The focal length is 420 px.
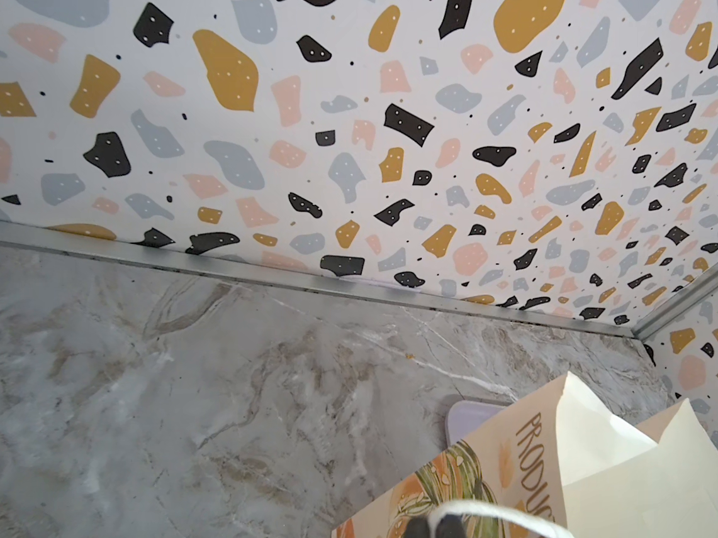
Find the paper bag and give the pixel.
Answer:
[649, 527]

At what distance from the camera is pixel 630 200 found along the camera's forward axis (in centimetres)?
54.2

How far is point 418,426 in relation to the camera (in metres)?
0.44

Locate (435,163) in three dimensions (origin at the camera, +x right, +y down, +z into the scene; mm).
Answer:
(86, -105, 461)

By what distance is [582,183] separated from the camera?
0.51 metres

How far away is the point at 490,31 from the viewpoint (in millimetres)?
369

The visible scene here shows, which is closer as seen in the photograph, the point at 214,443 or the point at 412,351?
the point at 214,443

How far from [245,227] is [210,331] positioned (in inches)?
4.60

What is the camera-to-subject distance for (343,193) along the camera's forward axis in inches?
18.65

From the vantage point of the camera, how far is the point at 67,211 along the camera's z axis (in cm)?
44.5

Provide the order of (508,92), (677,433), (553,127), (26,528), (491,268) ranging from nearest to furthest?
1. (677,433)
2. (26,528)
3. (508,92)
4. (553,127)
5. (491,268)

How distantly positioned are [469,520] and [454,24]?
0.35 metres

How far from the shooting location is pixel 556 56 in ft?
1.28

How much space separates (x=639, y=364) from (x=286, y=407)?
0.66 m

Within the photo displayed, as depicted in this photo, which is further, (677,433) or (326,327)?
(326,327)

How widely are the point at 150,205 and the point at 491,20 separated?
1.161 ft

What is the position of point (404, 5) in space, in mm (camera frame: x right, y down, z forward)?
(40, -193, 348)

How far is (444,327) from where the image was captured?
558 millimetres
